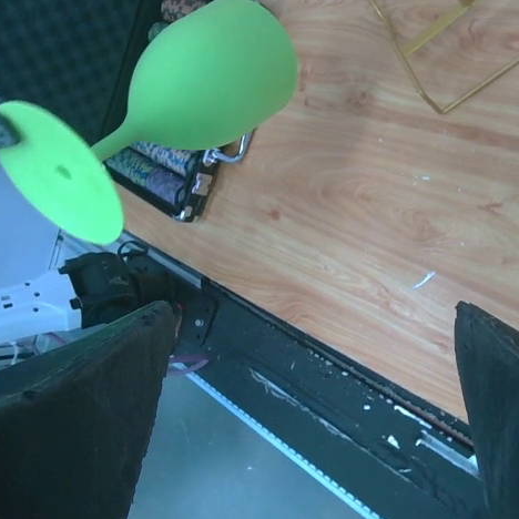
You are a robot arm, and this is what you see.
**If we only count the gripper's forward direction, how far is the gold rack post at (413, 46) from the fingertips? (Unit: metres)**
0.412 m or so.

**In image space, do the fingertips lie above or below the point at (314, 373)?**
In the shot, the fingertips are above the point at (314, 373).

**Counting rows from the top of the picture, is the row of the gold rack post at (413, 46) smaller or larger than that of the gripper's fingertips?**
The row number is smaller for the gold rack post at (413, 46).

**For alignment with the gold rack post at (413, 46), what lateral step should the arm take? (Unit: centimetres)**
My estimate is 9.5 cm right.

